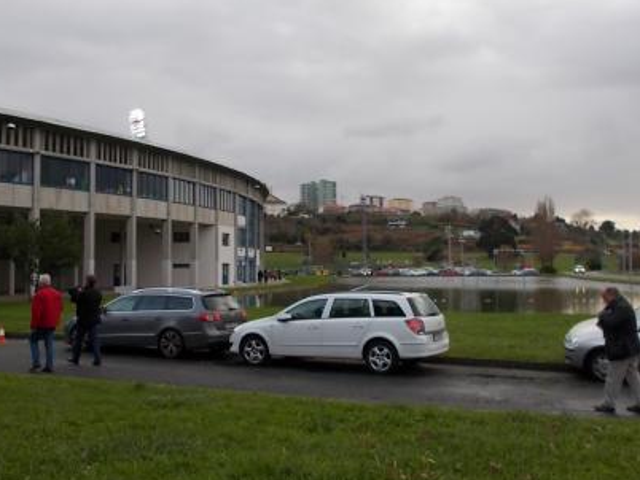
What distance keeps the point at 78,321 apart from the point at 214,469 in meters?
8.95

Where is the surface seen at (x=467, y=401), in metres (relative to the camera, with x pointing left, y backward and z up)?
(-2.09, -10.42, -2.29)

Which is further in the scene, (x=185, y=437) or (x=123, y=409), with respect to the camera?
(x=123, y=409)

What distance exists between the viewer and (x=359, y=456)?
644 centimetres

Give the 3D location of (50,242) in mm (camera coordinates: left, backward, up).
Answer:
(12953, -35314, -105)

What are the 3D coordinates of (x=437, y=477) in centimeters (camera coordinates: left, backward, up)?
(-92, -580, -187)

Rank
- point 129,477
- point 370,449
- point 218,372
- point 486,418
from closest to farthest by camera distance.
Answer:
point 129,477, point 370,449, point 486,418, point 218,372

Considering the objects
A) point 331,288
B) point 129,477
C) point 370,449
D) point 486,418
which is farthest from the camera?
point 331,288

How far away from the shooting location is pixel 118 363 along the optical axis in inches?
582

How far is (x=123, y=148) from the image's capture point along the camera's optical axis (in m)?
53.6

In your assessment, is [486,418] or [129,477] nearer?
[129,477]

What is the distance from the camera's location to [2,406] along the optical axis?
8.72 m

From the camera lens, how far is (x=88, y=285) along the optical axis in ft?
46.0

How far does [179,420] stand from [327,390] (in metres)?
3.86

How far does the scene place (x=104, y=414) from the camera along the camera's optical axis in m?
8.31

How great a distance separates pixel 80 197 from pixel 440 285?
31.0 metres

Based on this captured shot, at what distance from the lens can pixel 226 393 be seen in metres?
10.1

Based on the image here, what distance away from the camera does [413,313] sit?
13.4 metres

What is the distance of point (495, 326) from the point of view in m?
20.0

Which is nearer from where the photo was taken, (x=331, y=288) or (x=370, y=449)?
(x=370, y=449)

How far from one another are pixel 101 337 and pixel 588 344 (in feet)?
33.6

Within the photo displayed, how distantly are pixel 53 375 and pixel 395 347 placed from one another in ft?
19.3

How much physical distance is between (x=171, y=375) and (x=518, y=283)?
57219mm
